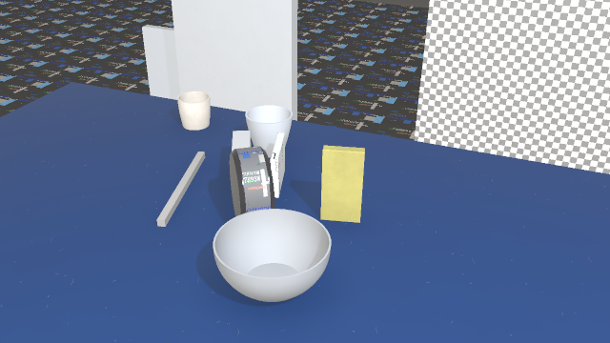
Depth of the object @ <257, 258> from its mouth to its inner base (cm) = 4.6
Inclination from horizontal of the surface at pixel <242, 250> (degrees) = 54
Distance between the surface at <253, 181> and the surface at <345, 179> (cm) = 10.1
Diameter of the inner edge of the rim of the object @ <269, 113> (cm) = 5.6
